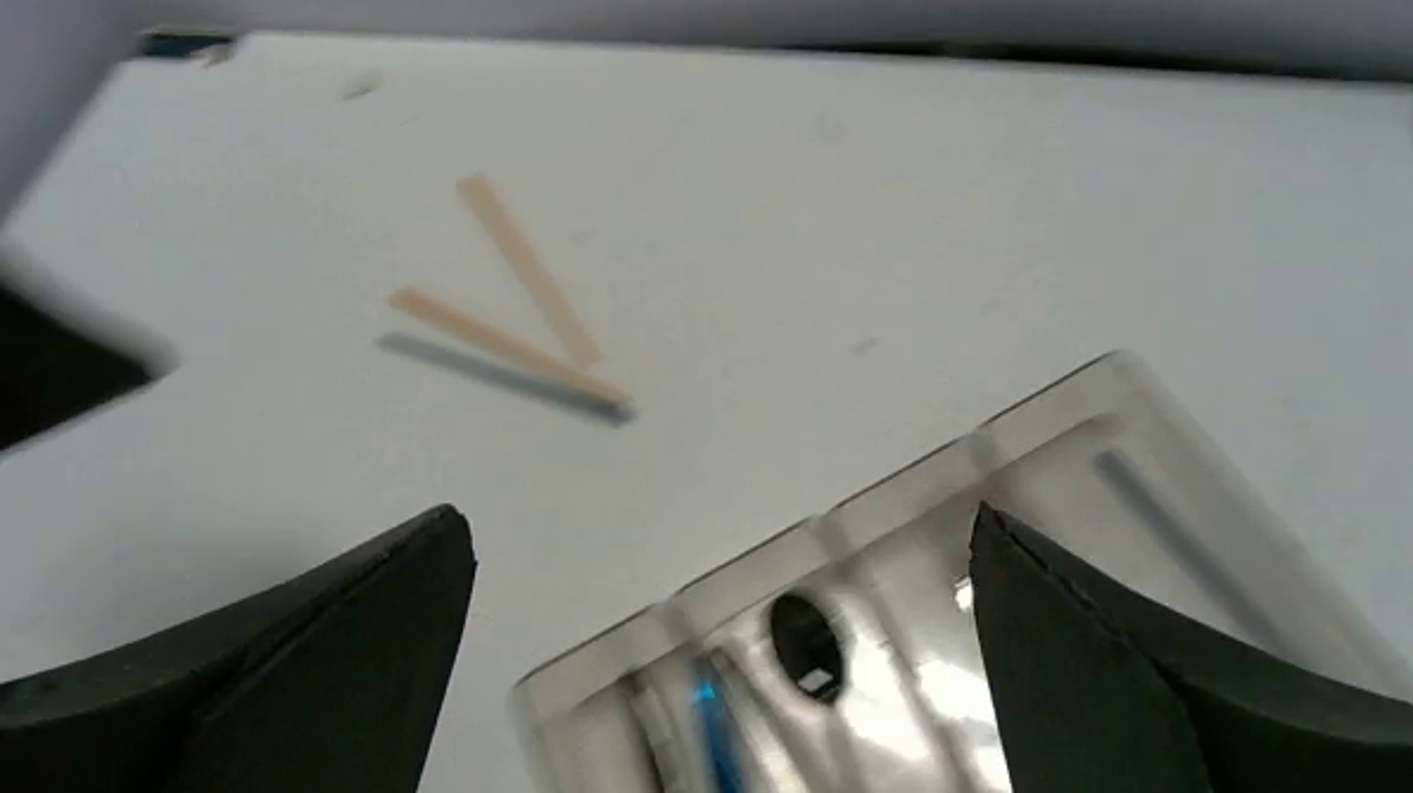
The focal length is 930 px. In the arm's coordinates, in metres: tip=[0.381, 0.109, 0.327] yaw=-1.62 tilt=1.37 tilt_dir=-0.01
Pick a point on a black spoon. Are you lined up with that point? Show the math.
Black spoon: pixel (803, 639)
Spot straight below the gripper: (866, 779)
Offset right in the image ~ -0.027 m
Offset up in the image ~ 0.064 m
Image right, in the arm's axes = (cos(yaw), sin(yaw)) = (cos(-1.62), sin(-1.62)) = (-0.049, -0.999)
Image up, in the arm's axes = (-sin(yaw), cos(yaw)) = (0.999, -0.049)
Move = offset right * image right + offset up * image up = -0.027 * (-0.049, -0.999) + 0.064 * (0.999, -0.049) = (0.065, 0.024) m
Target = tip + move = (0.381, 0.109) + (0.065, 0.024) = (0.446, 0.133) m
Length of the move = sqrt(0.065**2 + 0.024**2) = 0.069 m
Lined up (within 0.02 m)? 0.069 >= 0.02, so no
